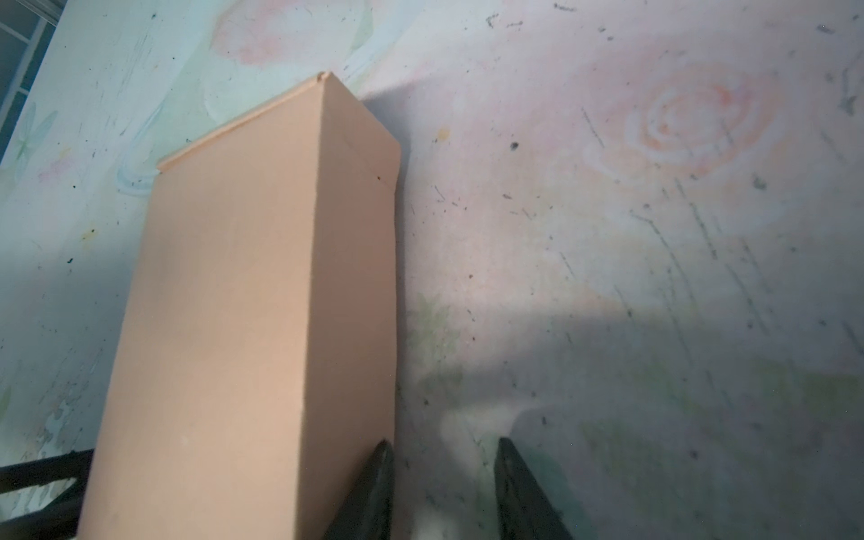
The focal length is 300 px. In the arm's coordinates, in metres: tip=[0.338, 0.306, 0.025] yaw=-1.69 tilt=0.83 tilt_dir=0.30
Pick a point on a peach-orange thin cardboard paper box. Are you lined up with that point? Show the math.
Peach-orange thin cardboard paper box: at (247, 419)
Spot straight below the gripper: (450, 448)
Offset right in the image ≈ -0.043 m
Offset up in the image ≈ 0.012 m
Image right, in the arm's axes = (cos(yaw), sin(yaw)) = (cos(-1.69), sin(-1.69)) = (-0.119, -0.993)
Image up, in the arm's axes = (-sin(yaw), cos(yaw)) = (0.993, -0.119)
Move = offset right × image right + offset up × image up = -0.043 × (-0.119, -0.993) + 0.012 × (0.993, -0.119) = (0.017, 0.041) m
New position = tip + move = (0.338, 0.306) + (0.017, 0.041) = (0.355, 0.347) m
Length of the move = √(0.017² + 0.041²) = 0.044 m
Lined up (within 0.02 m)? 0.044 ≥ 0.02, so no
